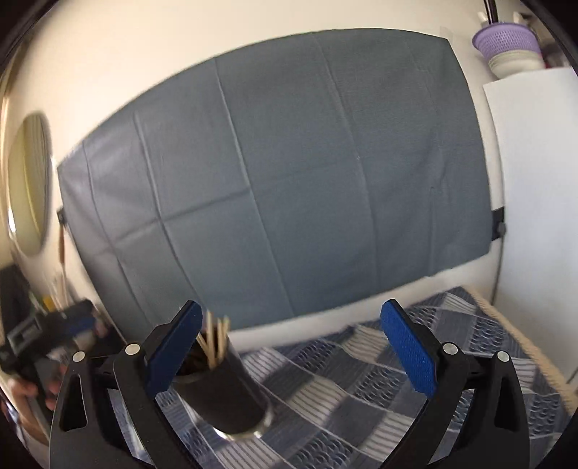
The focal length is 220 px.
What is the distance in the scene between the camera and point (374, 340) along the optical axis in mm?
364

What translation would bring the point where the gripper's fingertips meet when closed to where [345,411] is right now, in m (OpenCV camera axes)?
(0.083, 0.214, 0.116)

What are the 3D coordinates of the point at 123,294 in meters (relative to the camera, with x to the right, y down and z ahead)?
(-0.458, 0.152, 0.479)

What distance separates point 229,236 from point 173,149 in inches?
8.42

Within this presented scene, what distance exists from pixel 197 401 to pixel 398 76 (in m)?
0.658

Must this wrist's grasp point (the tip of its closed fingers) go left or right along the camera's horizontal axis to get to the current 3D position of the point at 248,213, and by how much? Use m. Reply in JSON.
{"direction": "left", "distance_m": 0.076}

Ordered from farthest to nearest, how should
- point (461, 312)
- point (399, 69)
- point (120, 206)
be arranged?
point (120, 206) → point (399, 69) → point (461, 312)

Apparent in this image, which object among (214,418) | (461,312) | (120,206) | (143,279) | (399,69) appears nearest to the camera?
(214,418)

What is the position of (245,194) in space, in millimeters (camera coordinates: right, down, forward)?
(-79, -83, 405)

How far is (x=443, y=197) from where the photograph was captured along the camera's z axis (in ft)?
1.337

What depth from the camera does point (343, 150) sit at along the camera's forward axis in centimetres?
38.2

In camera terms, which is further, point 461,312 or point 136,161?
point 136,161

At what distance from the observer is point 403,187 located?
0.402 metres

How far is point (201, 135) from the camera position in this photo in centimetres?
37.1

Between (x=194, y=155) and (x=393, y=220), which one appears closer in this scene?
(x=194, y=155)

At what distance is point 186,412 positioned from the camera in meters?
0.284

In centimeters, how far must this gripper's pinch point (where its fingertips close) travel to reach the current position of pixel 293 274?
32.5

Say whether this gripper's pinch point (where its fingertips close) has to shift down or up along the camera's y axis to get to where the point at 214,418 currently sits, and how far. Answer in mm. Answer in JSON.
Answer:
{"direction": "down", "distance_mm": 207}

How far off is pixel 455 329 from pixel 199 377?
39.9cm

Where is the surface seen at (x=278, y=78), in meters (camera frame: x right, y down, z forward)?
(-0.019, -0.306, 0.341)

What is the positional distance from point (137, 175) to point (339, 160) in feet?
1.388

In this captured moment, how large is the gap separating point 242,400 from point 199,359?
8.3 cm

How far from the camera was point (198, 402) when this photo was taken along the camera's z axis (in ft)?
0.667

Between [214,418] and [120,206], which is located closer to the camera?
[214,418]

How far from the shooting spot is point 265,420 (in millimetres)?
254

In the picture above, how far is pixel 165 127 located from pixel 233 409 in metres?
0.504

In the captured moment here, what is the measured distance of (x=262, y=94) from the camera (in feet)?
1.149
